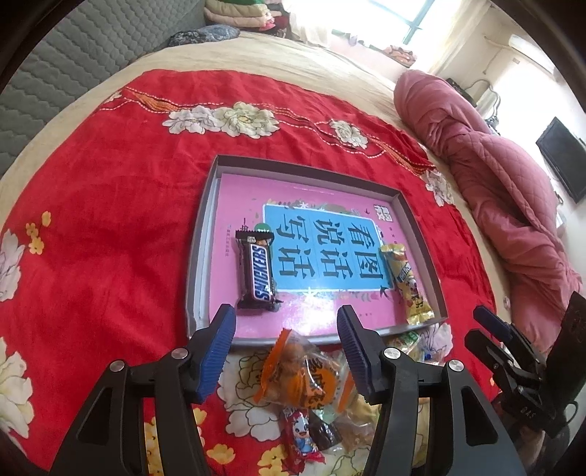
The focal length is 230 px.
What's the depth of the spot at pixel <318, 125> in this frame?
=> 410mm
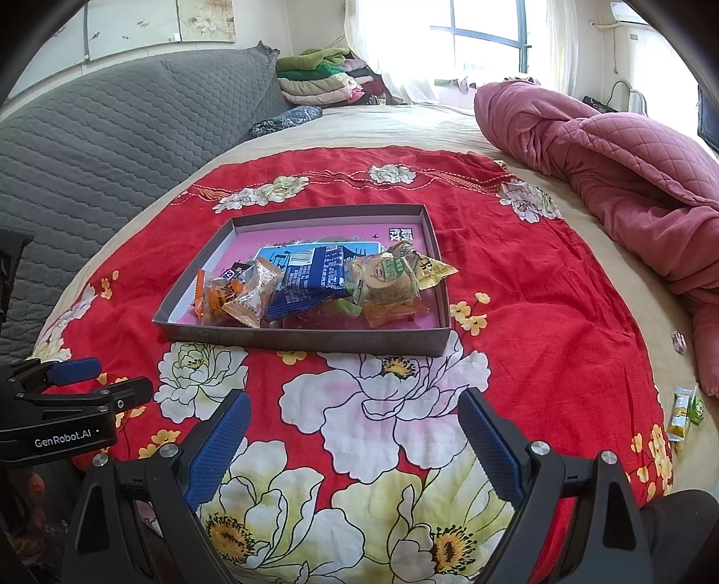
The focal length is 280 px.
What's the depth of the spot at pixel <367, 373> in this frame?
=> 220mm
